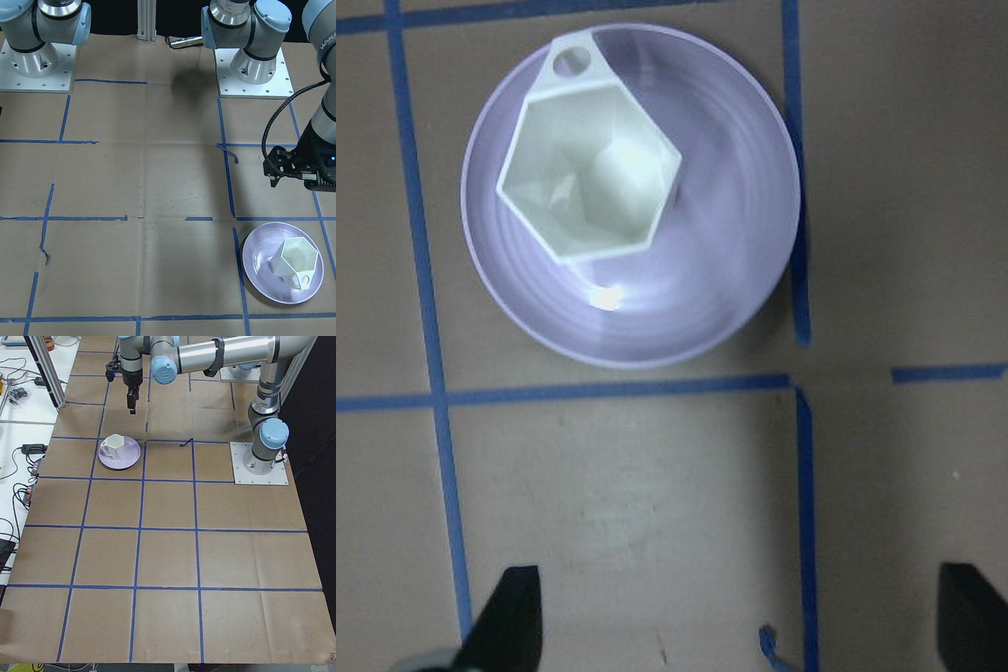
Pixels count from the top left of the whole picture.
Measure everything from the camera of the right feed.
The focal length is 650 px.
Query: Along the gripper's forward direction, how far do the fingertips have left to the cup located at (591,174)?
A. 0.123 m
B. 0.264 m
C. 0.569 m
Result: B. 0.264 m
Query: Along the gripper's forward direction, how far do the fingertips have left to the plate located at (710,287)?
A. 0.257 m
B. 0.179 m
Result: A. 0.257 m
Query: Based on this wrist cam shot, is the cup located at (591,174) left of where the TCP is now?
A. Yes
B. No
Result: A. Yes
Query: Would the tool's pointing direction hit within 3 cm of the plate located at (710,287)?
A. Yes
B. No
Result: B. No
